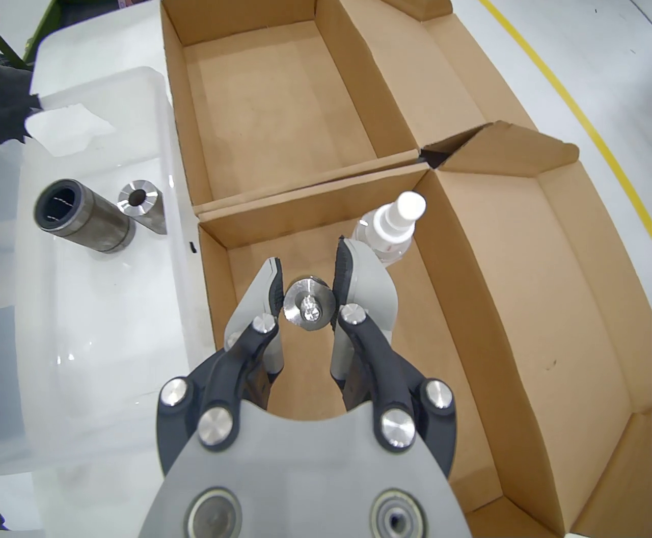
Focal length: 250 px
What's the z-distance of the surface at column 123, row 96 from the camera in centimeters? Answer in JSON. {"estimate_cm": 21.5}
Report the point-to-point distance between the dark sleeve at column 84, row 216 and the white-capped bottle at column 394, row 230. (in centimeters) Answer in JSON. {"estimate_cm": 25.7}
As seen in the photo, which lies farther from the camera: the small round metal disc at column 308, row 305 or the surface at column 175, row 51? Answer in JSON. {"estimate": "surface at column 175, row 51"}
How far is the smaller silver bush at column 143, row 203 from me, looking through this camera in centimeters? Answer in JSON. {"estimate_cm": 22.1}
